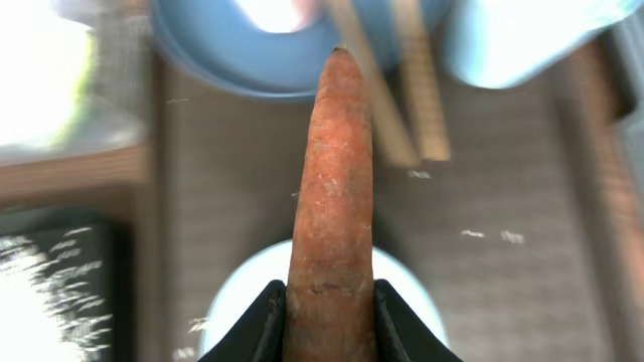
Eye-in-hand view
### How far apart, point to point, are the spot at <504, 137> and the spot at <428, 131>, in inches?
About 3.4 in

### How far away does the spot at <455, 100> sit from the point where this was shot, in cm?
About 23.1 cm

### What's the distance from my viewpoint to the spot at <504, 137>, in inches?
About 8.8 in

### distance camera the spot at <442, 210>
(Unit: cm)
About 21.9 cm

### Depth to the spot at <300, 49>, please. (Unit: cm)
About 24.6 cm

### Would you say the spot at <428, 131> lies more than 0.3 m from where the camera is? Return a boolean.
False

